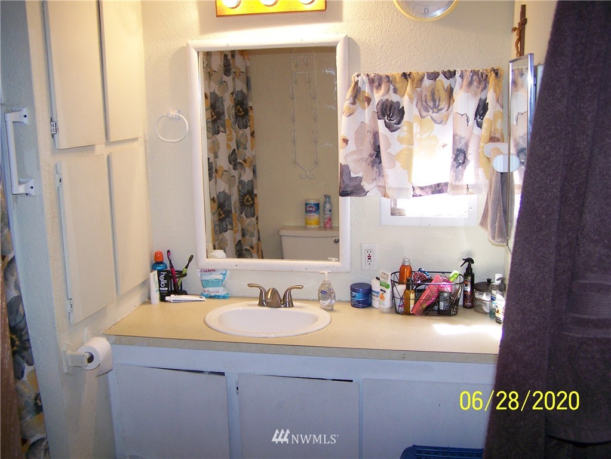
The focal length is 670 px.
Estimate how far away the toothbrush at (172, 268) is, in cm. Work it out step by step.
Edges: (168, 249), (177, 293)
Actual size across the view ≈ 19.6 cm
Size in pixels = sqrt((177 - 168)^2 + (293 - 249)^2) = 45 px
Distance from the camera = focal length * actual size / size in pixels = 670 * 19.6 / 45 = 291.8 cm
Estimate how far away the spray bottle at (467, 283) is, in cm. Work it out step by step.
Edges: (467, 257), (468, 308)
Actual size across the view ≈ 21.0 cm
Size in pixels = sqrt((468 - 467)^2 + (308 - 257)^2) = 51 px
Distance from the camera = focal length * actual size / size in pixels = 670 * 21.0 / 51 = 275.9 cm
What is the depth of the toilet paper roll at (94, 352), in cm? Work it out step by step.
Edges: (98, 336), (98, 375)
Actual size across the view ≈ 13.9 cm
Size in pixels = 375 - 336 = 39 px
Distance from the camera = focal length * actual size / size in pixels = 670 * 13.9 / 39 = 238.8 cm
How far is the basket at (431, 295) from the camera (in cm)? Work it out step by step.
Edges: (391, 285), (463, 286)
Actual size across the view ≈ 28.9 cm
Size in pixels = sqrt((463 - 391)^2 + (286 - 285)^2) = 72 px
Distance from the camera = focal length * actual size / size in pixels = 670 * 28.9 / 72 = 268.9 cm
